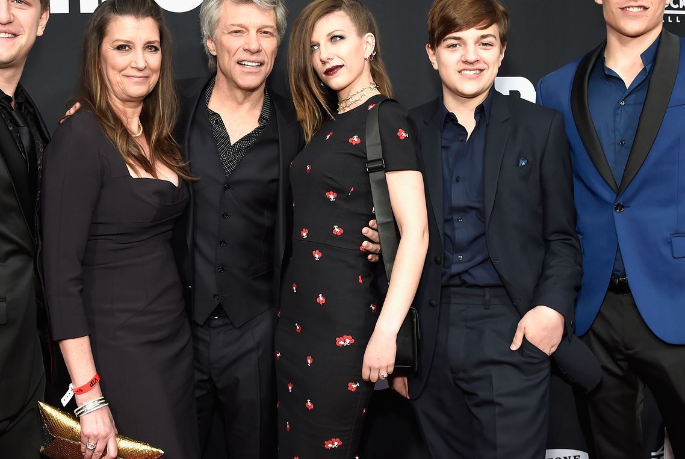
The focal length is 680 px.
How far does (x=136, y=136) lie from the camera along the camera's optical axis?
2.07 m

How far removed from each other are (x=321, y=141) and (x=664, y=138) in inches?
41.4

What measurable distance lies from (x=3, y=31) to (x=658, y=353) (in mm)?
2134

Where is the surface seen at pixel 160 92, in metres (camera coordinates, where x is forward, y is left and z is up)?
(2.12, 0.58, 0.43)

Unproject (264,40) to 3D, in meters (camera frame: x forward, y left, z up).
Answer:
(2.30, 0.27, 0.65)

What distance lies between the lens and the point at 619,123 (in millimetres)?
2197

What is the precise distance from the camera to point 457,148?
217 cm

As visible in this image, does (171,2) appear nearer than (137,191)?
No

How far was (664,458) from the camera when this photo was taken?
9.91 feet

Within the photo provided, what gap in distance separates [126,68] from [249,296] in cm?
84

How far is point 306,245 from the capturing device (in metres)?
2.07

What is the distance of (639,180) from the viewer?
6.96 feet

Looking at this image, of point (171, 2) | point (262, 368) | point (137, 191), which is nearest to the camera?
point (137, 191)

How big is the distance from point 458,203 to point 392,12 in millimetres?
1154

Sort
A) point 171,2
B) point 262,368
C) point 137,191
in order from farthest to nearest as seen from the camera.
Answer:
point 171,2, point 262,368, point 137,191

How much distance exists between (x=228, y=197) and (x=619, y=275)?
1.28 m

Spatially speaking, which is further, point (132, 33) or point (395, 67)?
point (395, 67)

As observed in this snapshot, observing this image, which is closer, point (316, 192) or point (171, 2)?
point (316, 192)

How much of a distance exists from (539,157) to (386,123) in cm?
50

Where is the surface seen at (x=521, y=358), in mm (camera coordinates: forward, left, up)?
(2047, -533, -384)

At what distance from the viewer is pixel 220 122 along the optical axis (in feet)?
7.64

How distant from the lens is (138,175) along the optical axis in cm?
195

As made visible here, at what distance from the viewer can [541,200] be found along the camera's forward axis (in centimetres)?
213
